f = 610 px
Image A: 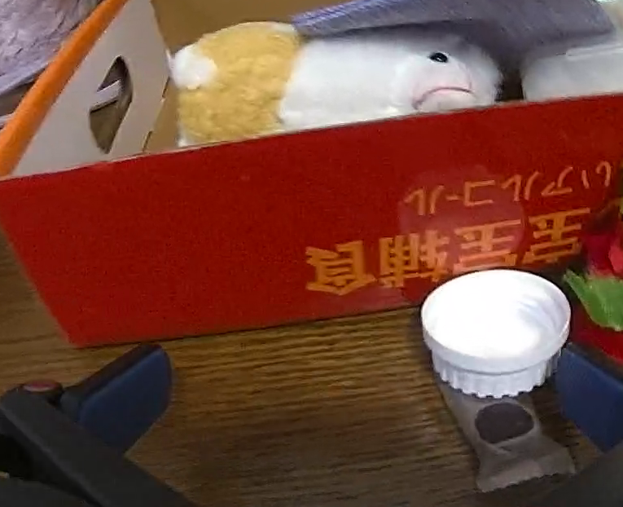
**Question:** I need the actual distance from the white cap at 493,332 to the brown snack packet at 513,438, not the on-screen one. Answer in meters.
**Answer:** approx. 0.030 metres

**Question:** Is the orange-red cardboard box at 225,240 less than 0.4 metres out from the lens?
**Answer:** yes

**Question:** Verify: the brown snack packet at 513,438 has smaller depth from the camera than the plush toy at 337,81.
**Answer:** yes

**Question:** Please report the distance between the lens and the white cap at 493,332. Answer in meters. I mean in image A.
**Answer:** approx. 0.157 metres

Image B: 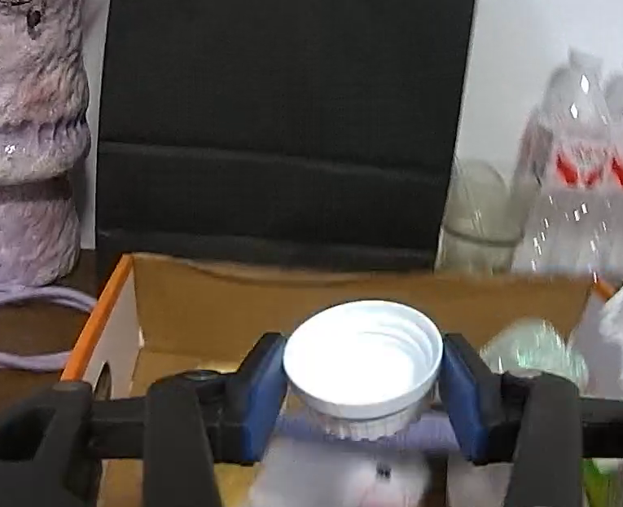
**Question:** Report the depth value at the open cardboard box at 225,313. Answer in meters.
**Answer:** approx. 0.398 metres

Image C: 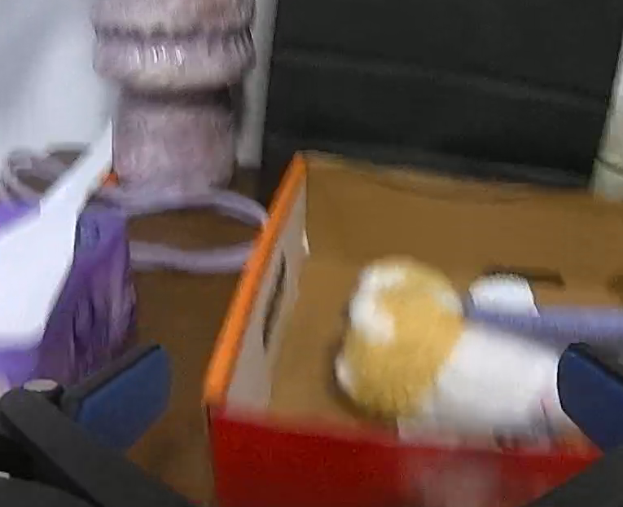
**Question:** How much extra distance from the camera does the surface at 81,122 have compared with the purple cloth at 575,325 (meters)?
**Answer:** approx. 0.346 metres

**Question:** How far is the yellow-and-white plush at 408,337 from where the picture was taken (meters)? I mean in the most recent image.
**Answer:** approx. 0.254 metres

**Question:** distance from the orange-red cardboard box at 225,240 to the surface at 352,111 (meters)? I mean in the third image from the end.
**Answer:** approx. 0.065 metres

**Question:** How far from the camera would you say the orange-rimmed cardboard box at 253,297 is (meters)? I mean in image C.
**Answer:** approx. 0.259 metres

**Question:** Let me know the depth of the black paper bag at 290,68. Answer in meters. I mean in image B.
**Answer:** approx. 0.402 metres

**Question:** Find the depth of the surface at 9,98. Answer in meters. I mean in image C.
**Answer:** approx. 0.589 metres

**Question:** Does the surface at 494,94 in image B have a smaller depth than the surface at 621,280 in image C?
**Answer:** no

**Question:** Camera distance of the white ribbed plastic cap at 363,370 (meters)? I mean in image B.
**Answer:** approx. 0.140 metres

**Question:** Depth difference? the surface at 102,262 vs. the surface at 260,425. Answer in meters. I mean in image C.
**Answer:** approx. 0.091 metres

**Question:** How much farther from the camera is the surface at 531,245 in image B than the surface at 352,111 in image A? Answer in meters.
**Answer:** 0.346 metres

